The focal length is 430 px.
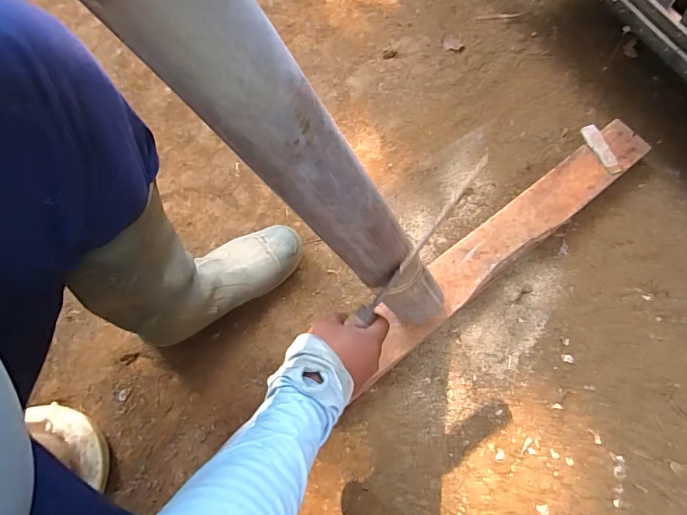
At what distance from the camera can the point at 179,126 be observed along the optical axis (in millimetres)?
848

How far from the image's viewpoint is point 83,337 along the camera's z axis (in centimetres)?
71.9

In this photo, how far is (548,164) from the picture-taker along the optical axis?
782 millimetres

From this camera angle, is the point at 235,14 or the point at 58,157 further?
the point at 58,157

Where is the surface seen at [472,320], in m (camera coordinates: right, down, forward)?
(0.212, 0.103, 0.682)

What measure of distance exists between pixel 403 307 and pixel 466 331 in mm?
153

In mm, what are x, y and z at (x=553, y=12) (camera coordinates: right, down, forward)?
(472, -549, 917)

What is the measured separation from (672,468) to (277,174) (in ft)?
2.296

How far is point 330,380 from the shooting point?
41.9 cm

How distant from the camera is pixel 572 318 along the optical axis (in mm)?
675

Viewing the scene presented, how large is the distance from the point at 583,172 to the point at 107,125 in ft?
2.332

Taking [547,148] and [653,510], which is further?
[547,148]

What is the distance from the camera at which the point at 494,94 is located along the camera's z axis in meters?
0.842

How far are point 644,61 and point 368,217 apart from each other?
82.5 cm

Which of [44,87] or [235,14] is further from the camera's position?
[44,87]

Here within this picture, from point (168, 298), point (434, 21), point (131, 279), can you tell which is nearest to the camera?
point (131, 279)

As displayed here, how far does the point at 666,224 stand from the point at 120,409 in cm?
96.9

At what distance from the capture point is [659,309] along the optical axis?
0.670m

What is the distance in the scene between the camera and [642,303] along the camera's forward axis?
2.223ft

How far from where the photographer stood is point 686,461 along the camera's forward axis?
589 millimetres

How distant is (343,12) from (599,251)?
715 mm

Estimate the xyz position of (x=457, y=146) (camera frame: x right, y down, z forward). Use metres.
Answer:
(0.220, -0.212, 0.803)

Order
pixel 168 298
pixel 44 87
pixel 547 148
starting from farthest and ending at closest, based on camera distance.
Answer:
1. pixel 547 148
2. pixel 168 298
3. pixel 44 87
